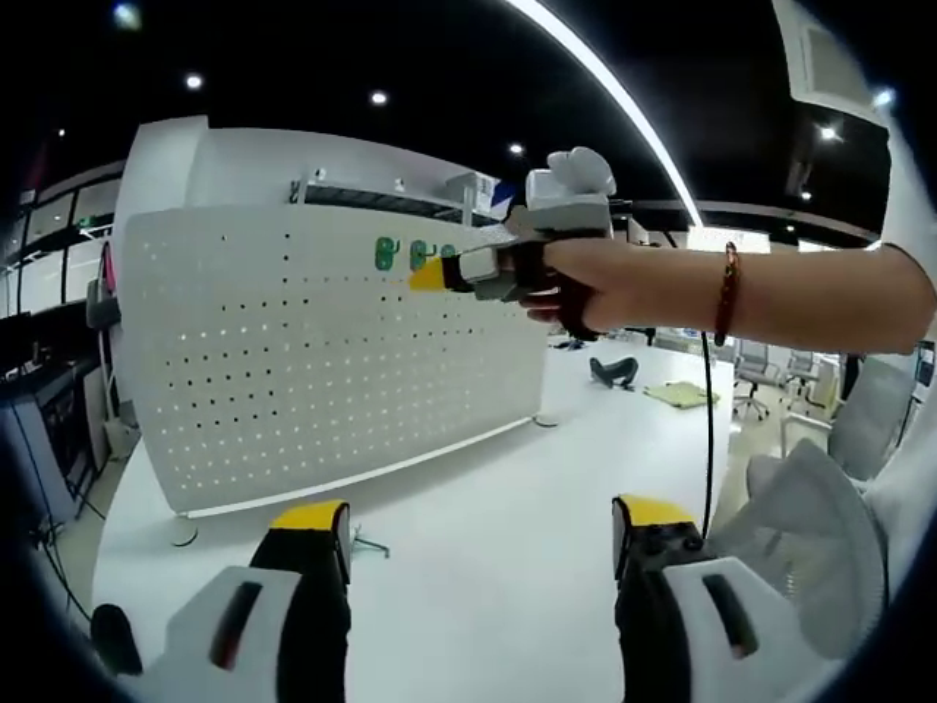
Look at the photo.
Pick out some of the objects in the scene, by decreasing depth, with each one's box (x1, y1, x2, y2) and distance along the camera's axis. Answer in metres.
yellow-green cloth: [644, 381, 719, 409]; 0.814 m
green pegboard hook: [410, 240, 438, 271]; 0.407 m
green pegboard hook: [375, 236, 401, 271]; 0.373 m
white pegboard: [122, 205, 546, 513]; 0.302 m
beaded bracelet: [714, 242, 741, 347]; 0.142 m

